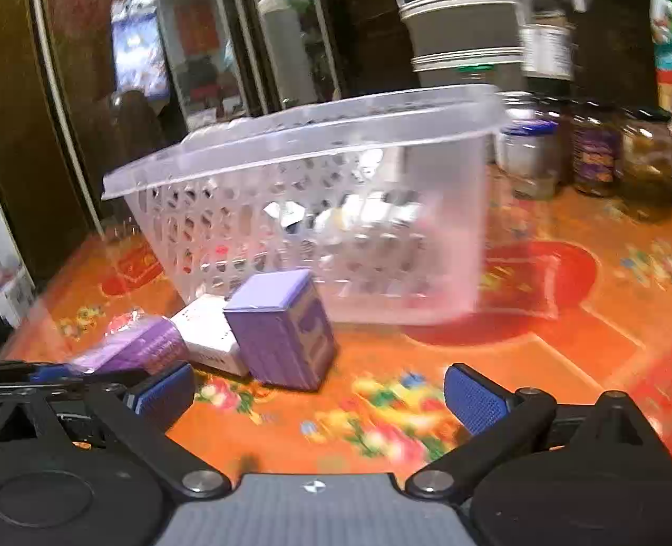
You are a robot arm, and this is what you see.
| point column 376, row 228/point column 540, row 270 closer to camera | point column 376, row 228 |
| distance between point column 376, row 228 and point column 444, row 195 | 0.04 m |
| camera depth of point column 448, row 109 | 0.16 m |
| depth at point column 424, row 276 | 0.22 m |
